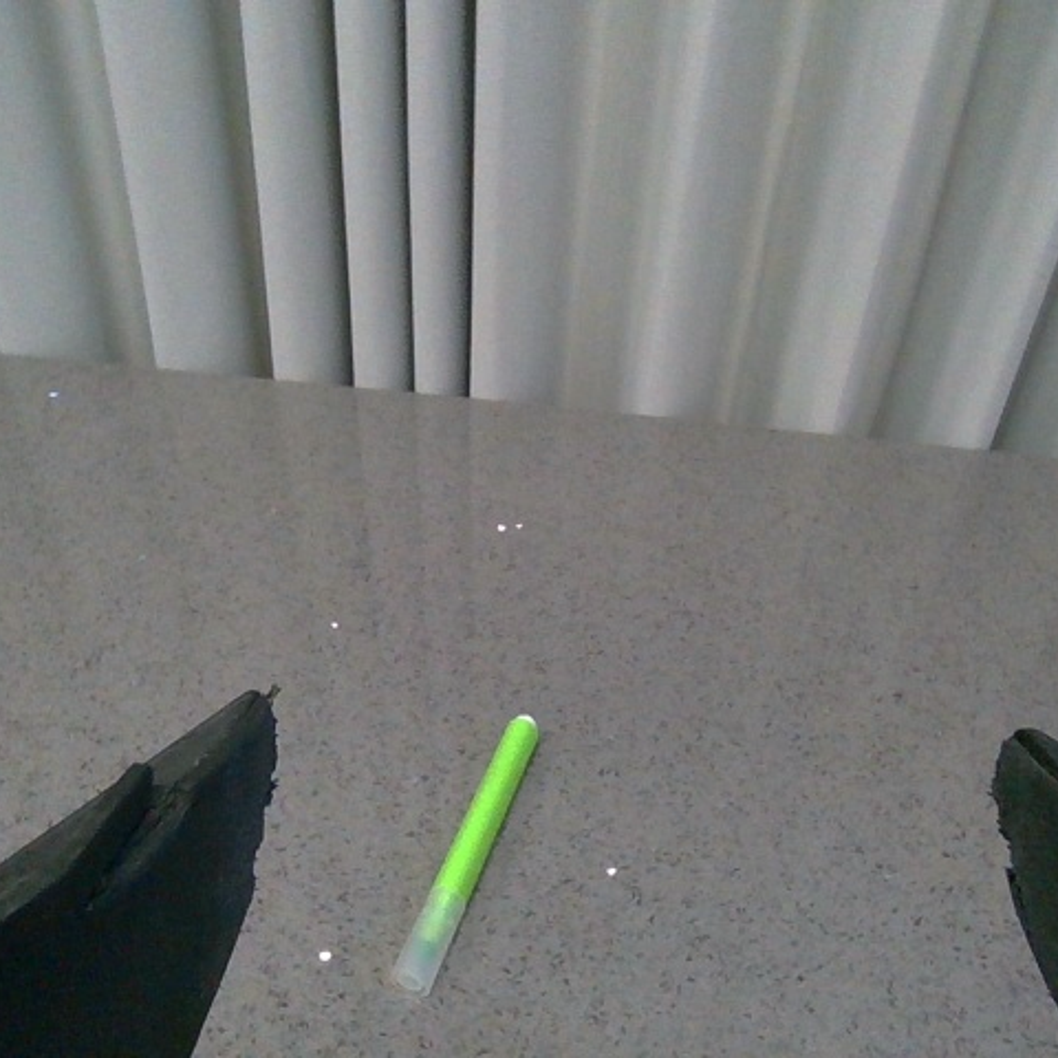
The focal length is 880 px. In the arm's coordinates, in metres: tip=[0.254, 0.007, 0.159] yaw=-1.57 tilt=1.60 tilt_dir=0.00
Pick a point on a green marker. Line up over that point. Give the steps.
Green marker: at (470, 847)
Spot straight below the gripper: below the picture
Gap right in the picture ≈ -0.034 m
Gap up in the picture ≈ 0.169 m
Picture right, in the arm's axes = (cos(yaw), sin(yaw)) = (cos(-1.57), sin(-1.57)) = (0.001, -1.000)
Picture up, in the arm's axes = (-sin(yaw), cos(yaw)) = (1.000, 0.001)
Move = gap right × picture right + gap up × picture up = -0.034 × (0.001, -1.000) + 0.169 × (1.000, 0.001) = (0.169, 0.034) m
Goal = tip + move = (0.254, 0.007) + (0.169, 0.034) = (0.423, 0.041) m
Length of the move = √(0.169² + 0.034²) = 0.172 m
Lined up before the move (within 0.02 m)? 0.172 ≥ 0.02, so no
